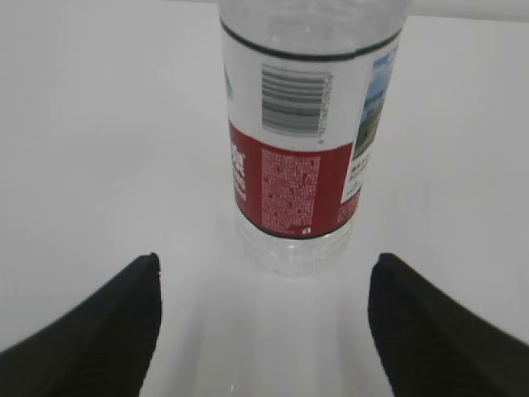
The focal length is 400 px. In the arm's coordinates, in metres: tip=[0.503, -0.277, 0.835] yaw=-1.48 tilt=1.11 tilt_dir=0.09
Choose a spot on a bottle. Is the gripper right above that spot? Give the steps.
Bottle: at (302, 141)
Where the gripper would land: (258, 351)
Offset right in the picture ≈ 0.015 m
Offset up in the picture ≈ 0.045 m
Picture right, in the arm's axes = (cos(yaw), sin(yaw)) = (cos(-1.48), sin(-1.48)) = (0.091, -0.996)
Picture up, in the arm's axes = (-sin(yaw), cos(yaw)) = (0.996, 0.091)
Move = offset right × picture right + offset up × picture up = 0.015 × (0.091, -0.996) + 0.045 × (0.996, 0.091) = (0.046, -0.011) m
Target = tip + move = (0.503, -0.277) + (0.046, -0.011) = (0.549, -0.288) m
Length of the move = √(0.046² + (-0.011)²) = 0.047 m
Lined up (within 0.02 m)? 0.047 ≥ 0.02, so no
